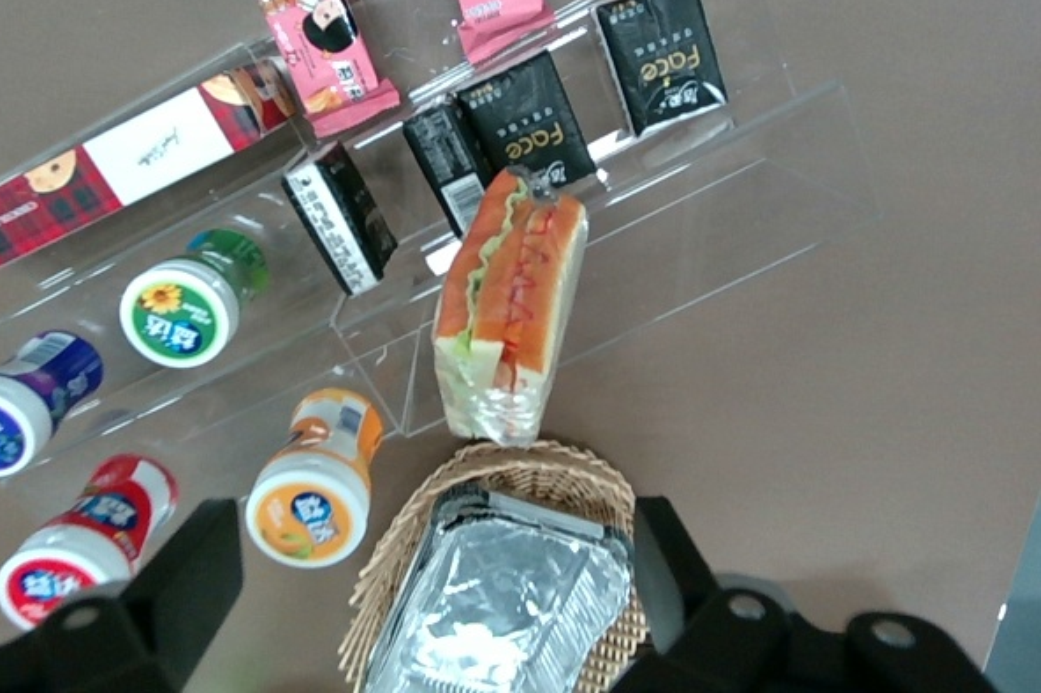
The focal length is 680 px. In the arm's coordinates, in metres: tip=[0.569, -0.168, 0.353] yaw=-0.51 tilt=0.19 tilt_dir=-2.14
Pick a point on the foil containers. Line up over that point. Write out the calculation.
Foil containers: at (505, 605)
Going straight down, the gripper lands at: (464, 319)
Offset right in the picture ≈ 0.015 m
Offset up in the picture ≈ -0.322 m
Picture right, in the arm's axes = (cos(yaw), sin(yaw)) = (cos(-0.51), sin(-0.51)) = (0.873, -0.488)
Picture up, in the arm's axes = (-sin(yaw), cos(yaw)) = (0.488, 0.873)
Move = offset right × picture right + offset up × picture up = 0.015 × (0.873, -0.488) + (-0.322) × (0.488, 0.873) = (-0.144, -0.288) m
Goal = tip + move = (0.569, -0.168) + (-0.144, -0.288) = (0.425, -0.456) m
Length of the move = √((-0.144)² + (-0.288)²) = 0.322 m
Lined up before the move (within 0.02 m)? 0.322 ≥ 0.02, so no
